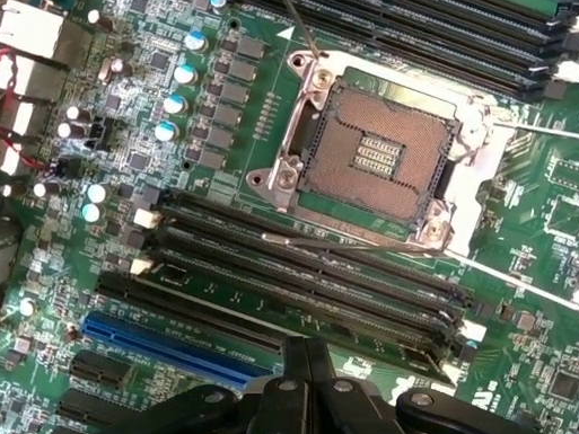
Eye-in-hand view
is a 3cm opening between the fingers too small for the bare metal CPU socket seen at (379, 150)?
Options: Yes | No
Yes
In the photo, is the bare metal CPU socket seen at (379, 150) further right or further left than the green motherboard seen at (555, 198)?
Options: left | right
left
